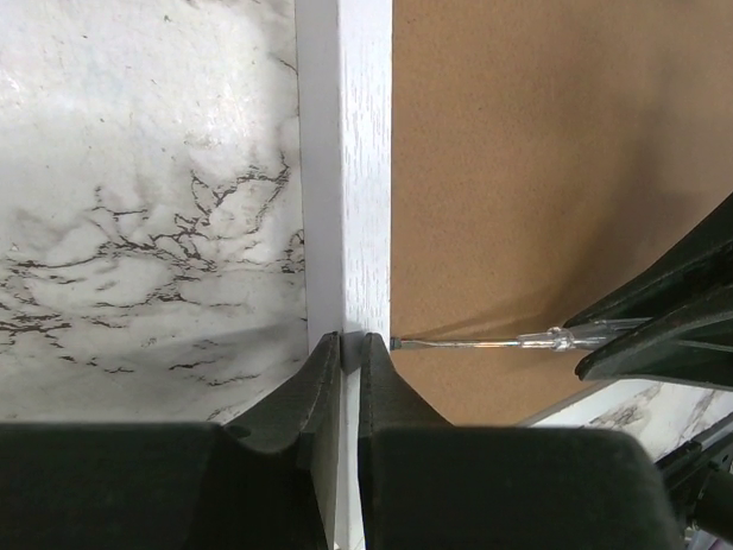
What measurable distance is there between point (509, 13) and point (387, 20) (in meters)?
0.076

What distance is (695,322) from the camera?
0.169 meters

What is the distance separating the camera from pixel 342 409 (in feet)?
0.512

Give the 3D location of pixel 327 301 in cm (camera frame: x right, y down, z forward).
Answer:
(-1.3, 0.9, 15.2)

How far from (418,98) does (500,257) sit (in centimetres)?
8.0

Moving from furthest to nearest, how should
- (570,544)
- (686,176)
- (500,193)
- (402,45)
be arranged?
(686,176), (500,193), (402,45), (570,544)

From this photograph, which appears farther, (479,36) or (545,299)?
(545,299)

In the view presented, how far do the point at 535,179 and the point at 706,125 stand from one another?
0.533 ft

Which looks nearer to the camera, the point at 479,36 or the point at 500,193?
the point at 479,36

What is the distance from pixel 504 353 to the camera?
0.227 meters

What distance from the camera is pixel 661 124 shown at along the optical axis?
0.840 feet

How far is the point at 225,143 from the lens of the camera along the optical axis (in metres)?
0.138

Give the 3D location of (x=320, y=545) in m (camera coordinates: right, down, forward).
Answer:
(-0.009, 0.053, 0.090)

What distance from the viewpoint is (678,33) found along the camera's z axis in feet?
0.804

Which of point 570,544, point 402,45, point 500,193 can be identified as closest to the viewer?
point 570,544

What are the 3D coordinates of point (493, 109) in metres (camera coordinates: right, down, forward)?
(0.051, -0.067, 0.188)

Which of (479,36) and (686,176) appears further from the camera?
(686,176)

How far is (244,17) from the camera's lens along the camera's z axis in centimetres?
13.4

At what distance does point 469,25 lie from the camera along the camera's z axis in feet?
0.567

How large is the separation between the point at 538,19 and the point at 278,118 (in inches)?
4.78

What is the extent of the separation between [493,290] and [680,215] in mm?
170

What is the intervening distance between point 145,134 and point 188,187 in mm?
17

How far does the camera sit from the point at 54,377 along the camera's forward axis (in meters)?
0.125
